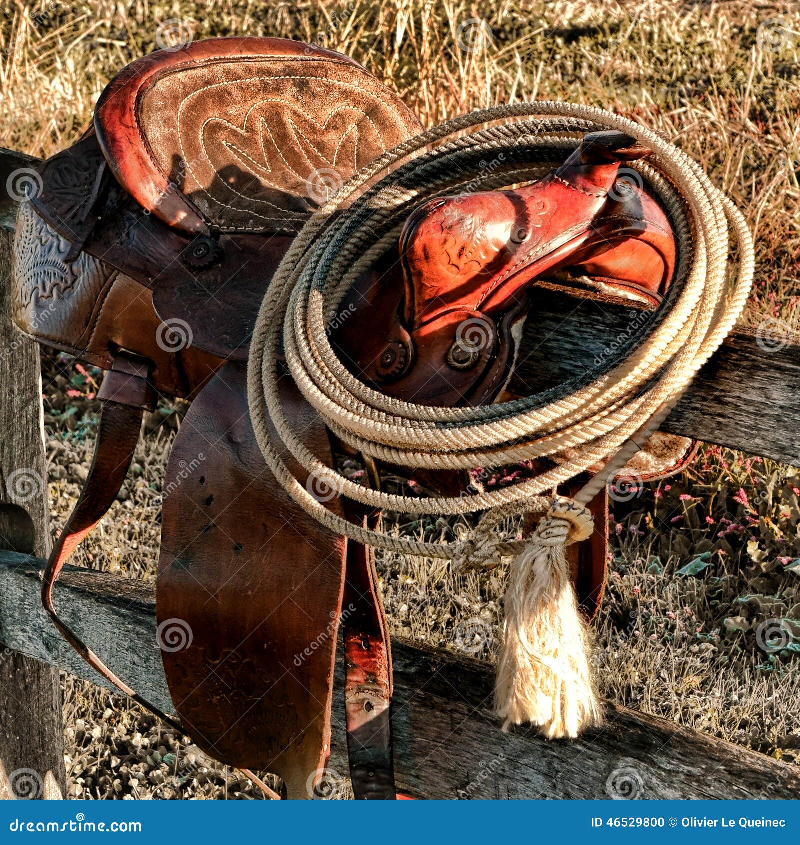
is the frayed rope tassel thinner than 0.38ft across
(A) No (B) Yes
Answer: B
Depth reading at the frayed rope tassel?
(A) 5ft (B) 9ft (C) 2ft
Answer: A
